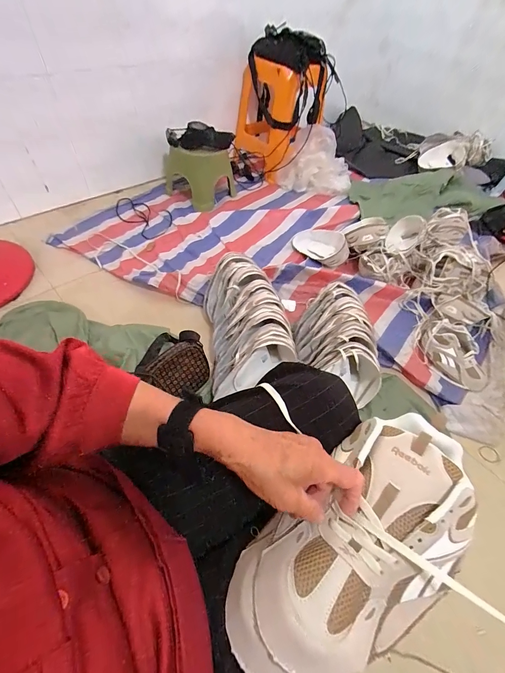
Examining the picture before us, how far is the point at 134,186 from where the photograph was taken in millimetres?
1627

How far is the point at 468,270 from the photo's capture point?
1.097 meters

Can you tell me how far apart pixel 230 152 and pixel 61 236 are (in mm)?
965

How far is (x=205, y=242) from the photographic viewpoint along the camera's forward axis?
4.294ft

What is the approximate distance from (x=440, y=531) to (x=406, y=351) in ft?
2.694

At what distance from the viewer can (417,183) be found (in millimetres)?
1571

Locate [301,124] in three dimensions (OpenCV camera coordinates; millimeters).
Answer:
(245, -1052, 1500)

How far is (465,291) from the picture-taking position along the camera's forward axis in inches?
44.61

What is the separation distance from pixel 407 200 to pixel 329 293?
93.8 cm

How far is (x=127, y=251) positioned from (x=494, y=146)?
7.361 ft

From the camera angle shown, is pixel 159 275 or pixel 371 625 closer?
pixel 371 625

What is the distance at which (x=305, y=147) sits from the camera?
1530 millimetres

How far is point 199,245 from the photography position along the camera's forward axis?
1.293 m

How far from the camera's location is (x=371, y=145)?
6.620ft

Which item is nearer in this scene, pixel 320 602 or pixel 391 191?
pixel 320 602

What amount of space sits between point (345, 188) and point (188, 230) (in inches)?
35.67

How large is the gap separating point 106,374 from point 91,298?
37.32 inches

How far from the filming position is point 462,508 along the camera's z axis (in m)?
0.286

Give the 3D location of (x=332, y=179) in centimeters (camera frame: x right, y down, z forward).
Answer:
(42.7, -84.1, 162.1)

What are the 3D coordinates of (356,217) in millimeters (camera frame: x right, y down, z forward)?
(500, -573, 1454)

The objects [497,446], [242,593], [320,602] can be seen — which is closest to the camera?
[320,602]

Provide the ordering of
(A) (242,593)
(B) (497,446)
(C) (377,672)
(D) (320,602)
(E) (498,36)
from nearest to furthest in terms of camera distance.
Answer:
(D) (320,602), (A) (242,593), (C) (377,672), (B) (497,446), (E) (498,36)

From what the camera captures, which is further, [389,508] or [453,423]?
[453,423]
